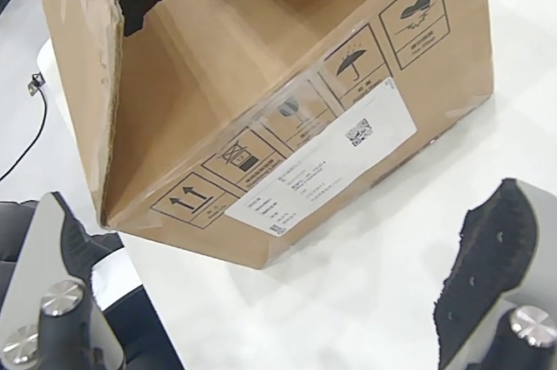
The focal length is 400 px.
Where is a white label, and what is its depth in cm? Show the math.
Position in the image: (377, 124)
Edge pixels: (252, 226), (403, 103)
Apparent span = sqrt((403 - 252)**2 + (226 - 103)**2) = 195 px
True span ~ 13.0 cm
Distance from the camera = focal length * true span / apparent span = 400 * 13.0 / 195 = 26.7 cm
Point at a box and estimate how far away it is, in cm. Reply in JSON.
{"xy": [276, 23], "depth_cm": 20.7}
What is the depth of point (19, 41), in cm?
220.3
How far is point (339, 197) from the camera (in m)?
0.304
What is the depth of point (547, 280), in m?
0.071
